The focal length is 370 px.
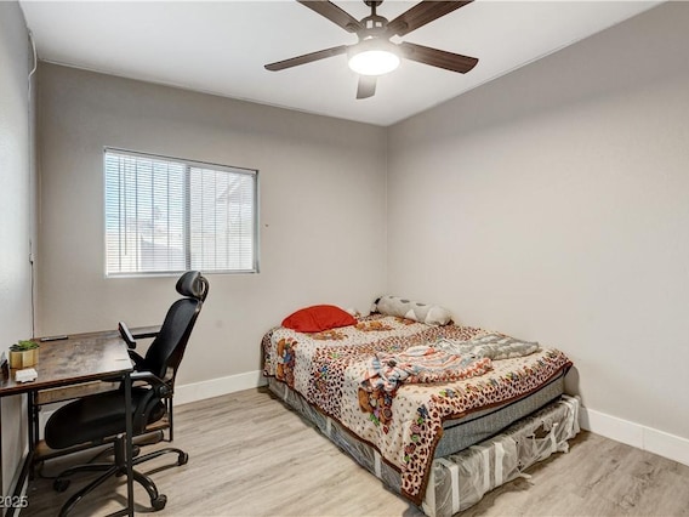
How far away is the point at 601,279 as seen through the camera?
2.63 metres

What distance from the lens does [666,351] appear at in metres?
2.33

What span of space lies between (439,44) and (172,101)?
2.28 meters

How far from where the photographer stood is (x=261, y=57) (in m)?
2.86

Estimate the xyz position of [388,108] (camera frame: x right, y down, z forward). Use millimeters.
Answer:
(473, -1594, 3980)

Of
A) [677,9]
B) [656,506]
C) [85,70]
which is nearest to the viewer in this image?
[656,506]

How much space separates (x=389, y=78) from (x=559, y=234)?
191 centimetres

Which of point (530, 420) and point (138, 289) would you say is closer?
point (530, 420)

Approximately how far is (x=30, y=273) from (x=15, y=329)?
25.4 inches

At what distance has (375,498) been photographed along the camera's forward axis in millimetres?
2039

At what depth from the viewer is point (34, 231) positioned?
2.64 meters

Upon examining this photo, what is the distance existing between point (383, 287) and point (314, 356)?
1882 millimetres

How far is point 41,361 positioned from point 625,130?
376 centimetres

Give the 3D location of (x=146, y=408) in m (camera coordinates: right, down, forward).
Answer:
(-1.04, 0.79, 1.98)

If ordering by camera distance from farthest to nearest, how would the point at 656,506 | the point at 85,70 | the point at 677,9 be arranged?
the point at 85,70
the point at 677,9
the point at 656,506

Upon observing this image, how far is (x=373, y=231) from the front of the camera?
452 cm

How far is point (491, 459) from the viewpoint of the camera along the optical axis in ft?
6.59

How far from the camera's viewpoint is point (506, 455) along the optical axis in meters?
2.07

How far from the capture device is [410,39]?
2.65 m

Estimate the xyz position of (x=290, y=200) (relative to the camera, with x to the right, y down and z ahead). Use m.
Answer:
(-0.56, -0.60, 3.91)

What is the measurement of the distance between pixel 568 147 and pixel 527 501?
2.41m

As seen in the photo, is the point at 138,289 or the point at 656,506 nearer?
the point at 656,506

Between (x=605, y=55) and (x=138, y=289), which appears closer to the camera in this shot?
(x=605, y=55)
